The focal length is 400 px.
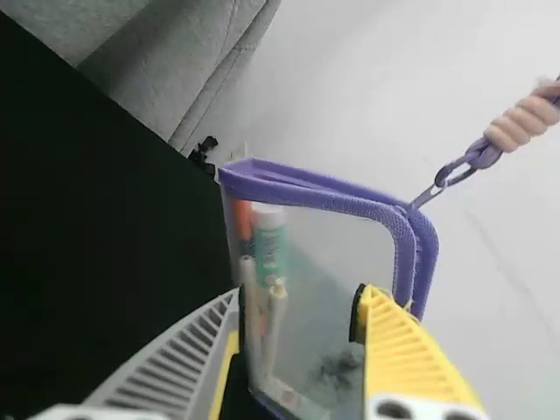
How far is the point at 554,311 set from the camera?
2.166ft

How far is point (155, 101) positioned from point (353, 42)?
3.878 ft

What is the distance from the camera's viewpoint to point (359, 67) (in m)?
1.39

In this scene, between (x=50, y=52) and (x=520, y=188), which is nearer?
(x=50, y=52)

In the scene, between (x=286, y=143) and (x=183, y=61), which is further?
(x=286, y=143)

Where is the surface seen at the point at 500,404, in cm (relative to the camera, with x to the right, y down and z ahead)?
(36.9, 32.0, 64.0)

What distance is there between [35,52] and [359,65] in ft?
3.96

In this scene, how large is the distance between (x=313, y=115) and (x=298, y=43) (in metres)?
0.52

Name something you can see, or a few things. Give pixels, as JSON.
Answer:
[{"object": "clear pouch", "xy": [315, 263]}, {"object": "pale bead charm", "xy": [524, 127]}]

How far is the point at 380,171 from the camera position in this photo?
1.08m

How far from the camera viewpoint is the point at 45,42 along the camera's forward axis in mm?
403

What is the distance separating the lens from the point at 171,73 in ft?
1.60

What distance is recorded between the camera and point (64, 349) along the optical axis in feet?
0.78

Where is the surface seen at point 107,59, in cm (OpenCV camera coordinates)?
(-18.6, -16.6, 45.5)

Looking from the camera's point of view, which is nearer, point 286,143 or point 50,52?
point 50,52

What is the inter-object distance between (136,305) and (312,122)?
1.19m

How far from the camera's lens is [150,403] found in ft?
0.27

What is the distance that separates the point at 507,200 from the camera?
0.81m
